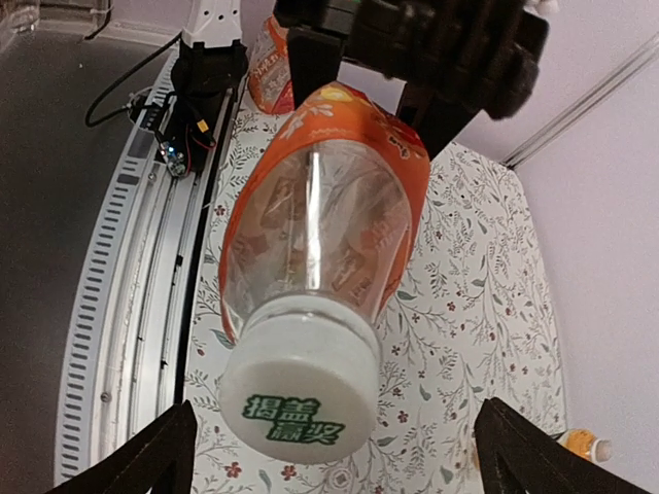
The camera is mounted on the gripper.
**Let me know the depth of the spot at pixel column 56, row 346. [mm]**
approx. 285 mm

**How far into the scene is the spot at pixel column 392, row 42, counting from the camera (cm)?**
approx. 4.8 cm

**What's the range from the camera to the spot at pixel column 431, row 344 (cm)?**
approx. 48.9 cm

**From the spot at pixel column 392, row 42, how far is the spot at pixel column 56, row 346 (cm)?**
approx. 41.0 cm

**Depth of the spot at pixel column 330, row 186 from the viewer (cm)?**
approx. 8.7 cm

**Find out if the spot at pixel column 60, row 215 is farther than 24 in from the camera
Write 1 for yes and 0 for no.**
0

